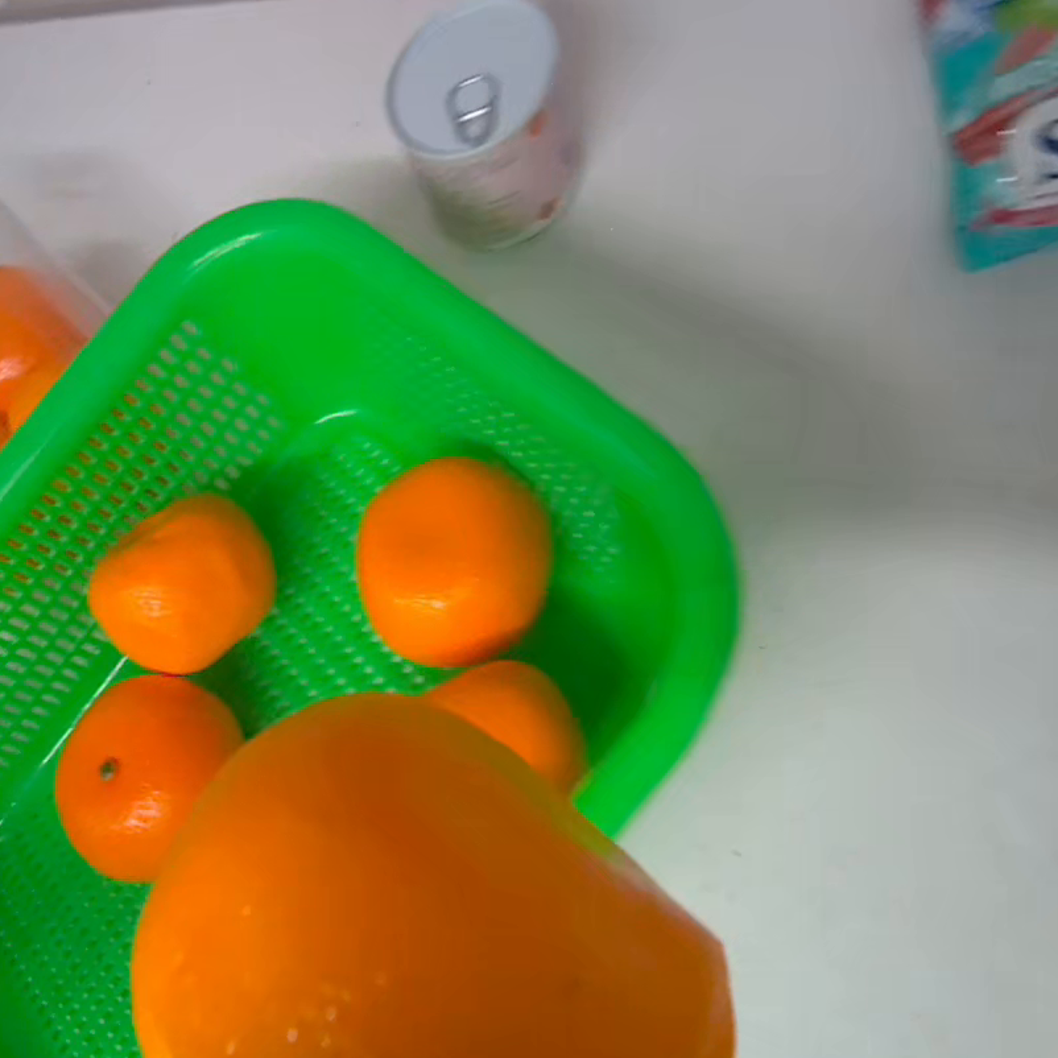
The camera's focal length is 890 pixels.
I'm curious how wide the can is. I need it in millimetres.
Approx. 70 mm
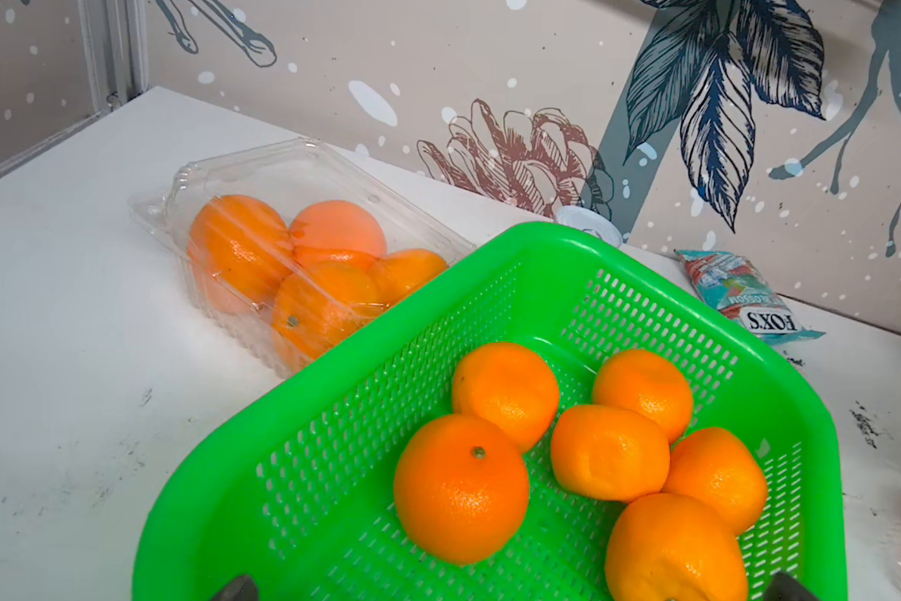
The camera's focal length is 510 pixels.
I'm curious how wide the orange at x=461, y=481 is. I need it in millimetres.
Approx. 73 mm
